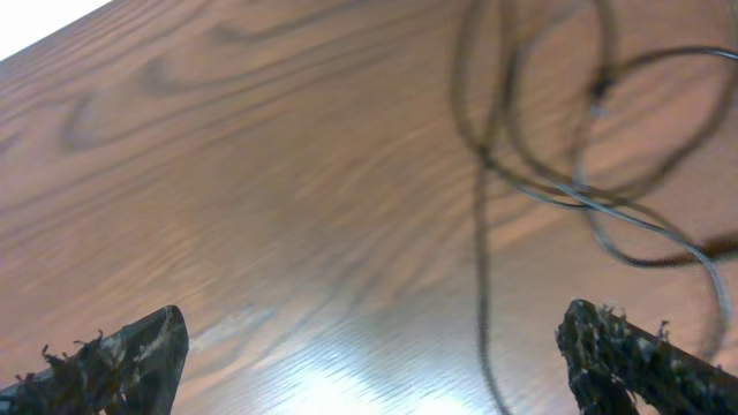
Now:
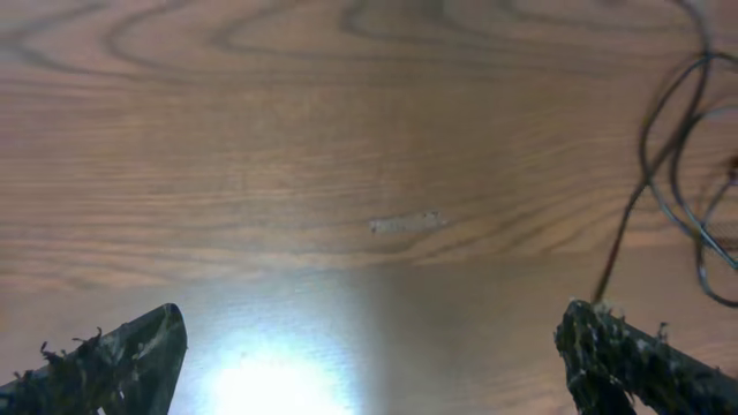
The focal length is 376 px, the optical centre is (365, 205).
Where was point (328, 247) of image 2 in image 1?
hidden
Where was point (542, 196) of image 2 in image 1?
[366, 235]
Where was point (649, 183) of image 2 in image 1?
[491, 163]
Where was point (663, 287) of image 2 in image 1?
[563, 277]
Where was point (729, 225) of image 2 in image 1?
[616, 167]
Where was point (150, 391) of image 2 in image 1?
on the gripper
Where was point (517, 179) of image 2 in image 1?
[327, 228]
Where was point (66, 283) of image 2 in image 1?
out of view
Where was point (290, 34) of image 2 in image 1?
[16, 184]
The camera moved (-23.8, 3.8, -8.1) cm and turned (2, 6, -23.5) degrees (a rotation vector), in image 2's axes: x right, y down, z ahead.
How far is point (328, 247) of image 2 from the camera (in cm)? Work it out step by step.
Same point in image 1: hidden, so can't triangulate
Depth by eye ≈ 39.0 cm
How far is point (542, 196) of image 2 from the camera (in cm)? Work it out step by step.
Same point in image 1: (366, 235)
Lens distortion: small
Without the rotation = (366, 235) rotated by (-2, -6, 23.5) degrees = (313, 238)
Parallax in x = 313 - 542 = -229 px
Pixels from centre = 313 - 365 = -52 px
Depth = (focal length · move right - pixels from centre · move ahead) / parallax = (376 · (-23.8) - (-52) · (-8.1)) / (-229) = (-8948.8 - 421.2) / (-229) = -9370 / (-229) = 40.9 cm
